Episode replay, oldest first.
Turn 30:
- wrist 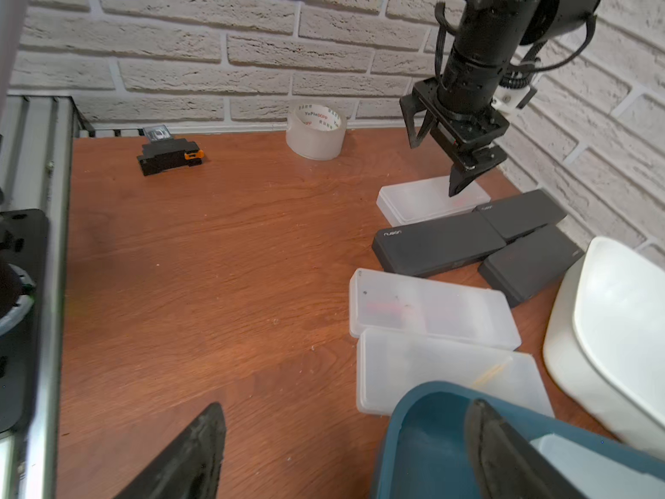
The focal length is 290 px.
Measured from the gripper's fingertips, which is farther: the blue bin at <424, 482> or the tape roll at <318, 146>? The tape roll.
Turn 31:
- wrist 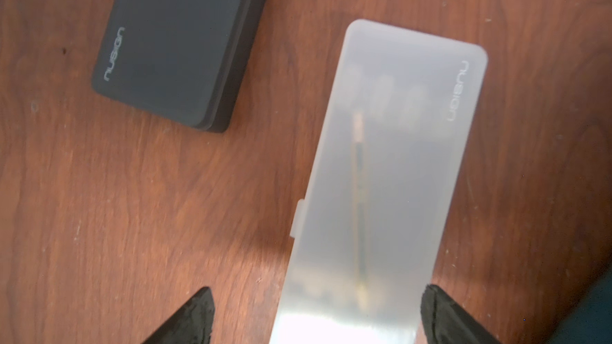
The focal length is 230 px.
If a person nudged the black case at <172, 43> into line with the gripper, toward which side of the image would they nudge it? Right.
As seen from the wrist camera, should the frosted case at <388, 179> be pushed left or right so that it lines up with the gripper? Left.
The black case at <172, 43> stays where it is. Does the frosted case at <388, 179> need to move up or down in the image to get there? Up.
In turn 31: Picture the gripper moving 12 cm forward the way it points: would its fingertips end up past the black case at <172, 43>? Yes.
